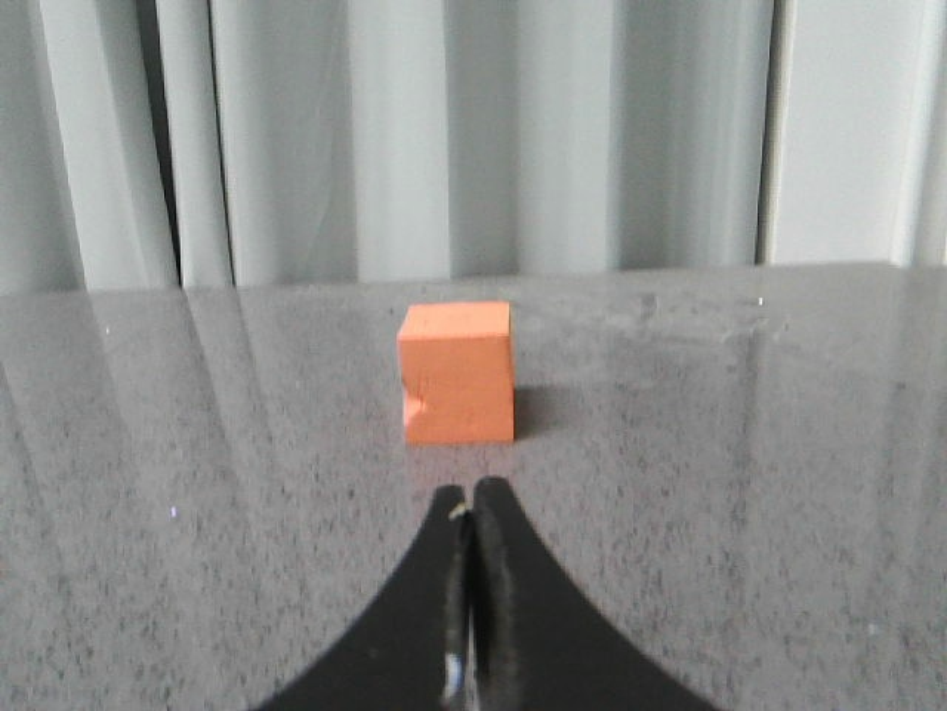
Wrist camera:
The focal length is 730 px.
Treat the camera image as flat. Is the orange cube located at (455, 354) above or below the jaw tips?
Above
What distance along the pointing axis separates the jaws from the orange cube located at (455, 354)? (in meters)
0.252 m
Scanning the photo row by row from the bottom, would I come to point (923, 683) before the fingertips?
Yes
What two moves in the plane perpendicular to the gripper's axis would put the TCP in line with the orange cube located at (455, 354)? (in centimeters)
Left by 1.2 cm and down by 6.9 cm
